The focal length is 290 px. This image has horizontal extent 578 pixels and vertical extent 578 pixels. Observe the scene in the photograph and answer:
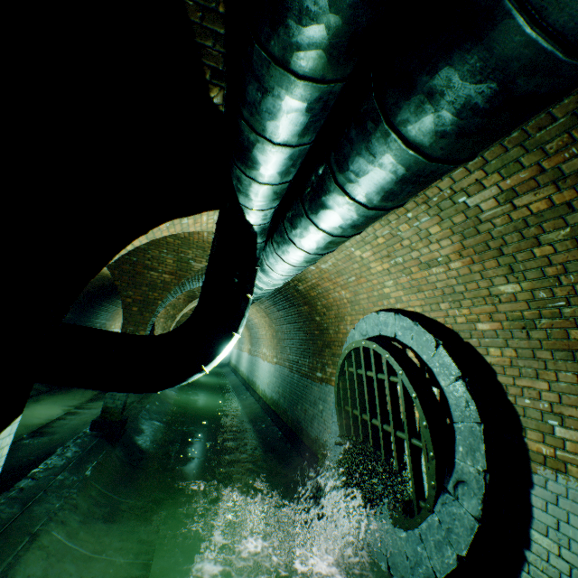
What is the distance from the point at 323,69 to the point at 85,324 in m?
19.0

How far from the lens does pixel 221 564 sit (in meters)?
3.95

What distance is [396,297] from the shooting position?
436 centimetres

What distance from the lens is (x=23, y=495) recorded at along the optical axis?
3906 mm

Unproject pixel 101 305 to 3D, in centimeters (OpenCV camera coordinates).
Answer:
(-1113, 99, 1717)

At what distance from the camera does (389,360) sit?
388cm

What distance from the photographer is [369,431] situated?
450 centimetres

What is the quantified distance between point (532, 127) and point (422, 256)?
1716mm

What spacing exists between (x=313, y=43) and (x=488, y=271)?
106 inches

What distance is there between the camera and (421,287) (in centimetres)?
382

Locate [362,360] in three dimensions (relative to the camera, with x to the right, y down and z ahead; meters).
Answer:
(1.18, 1.15, 4.64)

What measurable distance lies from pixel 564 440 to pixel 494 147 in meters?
2.49

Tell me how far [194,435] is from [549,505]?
337 inches

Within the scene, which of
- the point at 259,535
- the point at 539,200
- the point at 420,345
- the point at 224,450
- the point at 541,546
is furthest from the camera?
the point at 224,450

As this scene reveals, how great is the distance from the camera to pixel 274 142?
1.83 metres

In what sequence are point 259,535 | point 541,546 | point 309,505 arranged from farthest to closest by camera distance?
point 309,505 → point 259,535 → point 541,546

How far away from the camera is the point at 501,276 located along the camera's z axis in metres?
2.82

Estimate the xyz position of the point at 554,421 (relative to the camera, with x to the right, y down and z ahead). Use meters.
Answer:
(2.33, 1.16, 2.54)

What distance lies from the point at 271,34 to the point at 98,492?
6104mm

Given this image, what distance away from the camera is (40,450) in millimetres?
5781

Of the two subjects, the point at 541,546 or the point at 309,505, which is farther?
the point at 309,505

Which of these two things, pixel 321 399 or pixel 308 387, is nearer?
pixel 321 399

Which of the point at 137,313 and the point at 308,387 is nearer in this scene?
the point at 137,313
